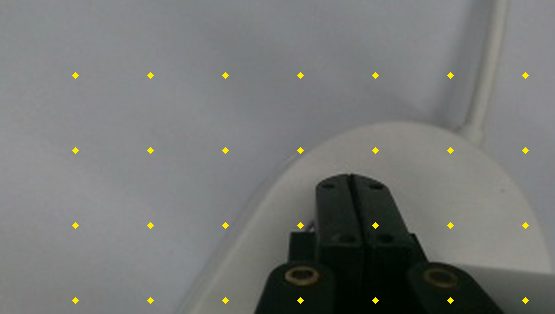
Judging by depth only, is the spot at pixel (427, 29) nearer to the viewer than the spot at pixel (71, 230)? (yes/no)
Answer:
no
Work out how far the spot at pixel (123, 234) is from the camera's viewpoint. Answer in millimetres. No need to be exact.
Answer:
127 millimetres
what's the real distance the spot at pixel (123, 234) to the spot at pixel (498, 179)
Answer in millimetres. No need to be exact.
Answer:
120 millimetres
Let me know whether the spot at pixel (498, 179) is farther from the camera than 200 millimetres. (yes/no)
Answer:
no
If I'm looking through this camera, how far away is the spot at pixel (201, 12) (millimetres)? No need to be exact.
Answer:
143 millimetres
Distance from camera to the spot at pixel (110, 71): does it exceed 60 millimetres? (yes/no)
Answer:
yes
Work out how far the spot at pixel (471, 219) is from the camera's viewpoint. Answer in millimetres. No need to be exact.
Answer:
126 millimetres
